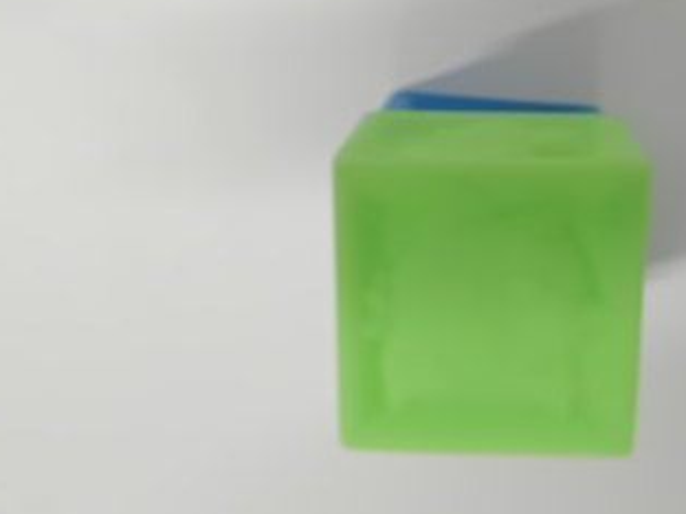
Under 60 centimeters from the camera, pixel [500, 102]? -> Yes
What distance is pixel [253, 176] from the camera at in cm? -> 29.8
Which one is more in the foreground, pixel [14, 295] or pixel [445, 414]? -> pixel [445, 414]
How far away does pixel [484, 244] sit from the point where this was shot in cm? -> 18.7
